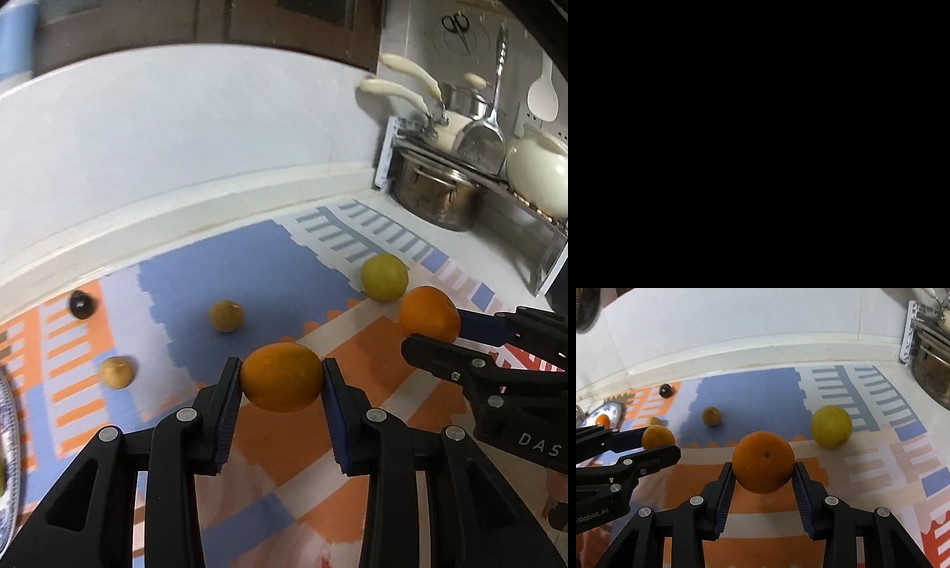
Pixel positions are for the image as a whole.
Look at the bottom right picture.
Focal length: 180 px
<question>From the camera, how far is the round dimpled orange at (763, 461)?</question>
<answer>~9.8 cm</answer>
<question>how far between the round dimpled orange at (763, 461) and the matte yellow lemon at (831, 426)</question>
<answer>~10.6 cm</answer>
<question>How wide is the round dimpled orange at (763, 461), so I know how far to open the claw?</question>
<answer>~3.8 cm</answer>
